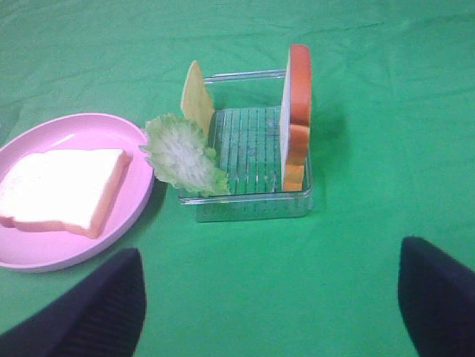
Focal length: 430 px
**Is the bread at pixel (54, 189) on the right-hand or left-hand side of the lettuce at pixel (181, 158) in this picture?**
Left.

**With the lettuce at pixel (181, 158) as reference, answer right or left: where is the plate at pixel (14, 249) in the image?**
Left.

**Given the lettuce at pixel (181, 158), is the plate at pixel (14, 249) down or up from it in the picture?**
Down.

